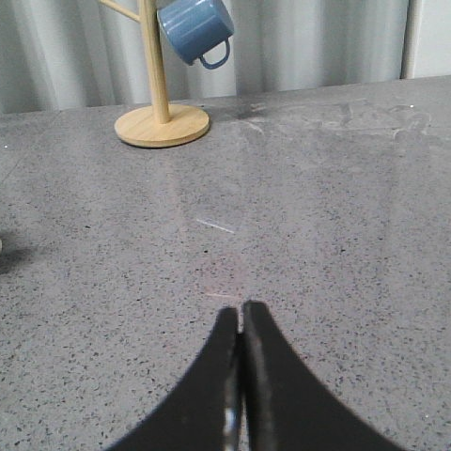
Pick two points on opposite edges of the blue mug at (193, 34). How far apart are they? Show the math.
Actual size ≈ 8.0 cm
Endpoints: (164, 34), (232, 34)
Apparent size = 232 − 164 = 68 px
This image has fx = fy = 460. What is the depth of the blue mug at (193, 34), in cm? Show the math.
Depth = focal length × actual size ÷ apparent size = 460 × 8.0 ÷ 68 = 54.1 cm
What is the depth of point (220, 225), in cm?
42.2
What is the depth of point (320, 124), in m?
0.613
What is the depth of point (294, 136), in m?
0.585
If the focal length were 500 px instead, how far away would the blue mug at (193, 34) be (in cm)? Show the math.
Depth = focal length × actual size ÷ apparent size = 500 × 8.0 ÷ 68 = 58.8 cm
